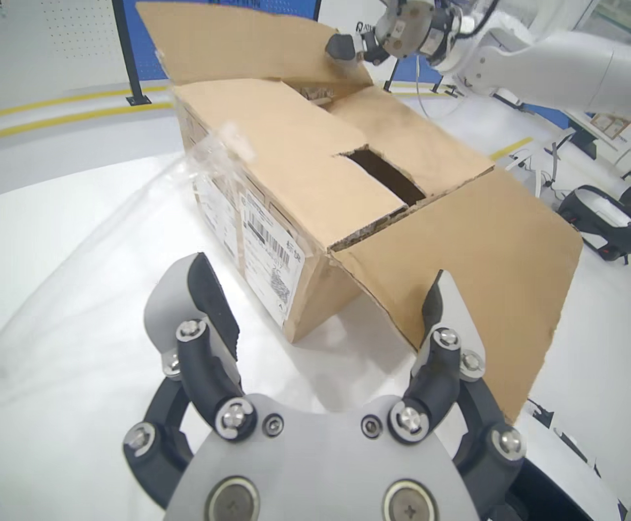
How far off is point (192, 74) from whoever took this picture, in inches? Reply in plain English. 8.9 inches, roughly.
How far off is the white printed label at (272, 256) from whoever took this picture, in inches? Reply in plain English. 7.7 inches, roughly.
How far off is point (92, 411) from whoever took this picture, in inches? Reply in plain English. 7.5 inches, roughly.
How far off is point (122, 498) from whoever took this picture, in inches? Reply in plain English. 6.4 inches, roughly.
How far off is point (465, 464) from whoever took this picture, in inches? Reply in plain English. 2.5 inches, roughly.
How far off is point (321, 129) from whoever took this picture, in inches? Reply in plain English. 8.5 inches, roughly.
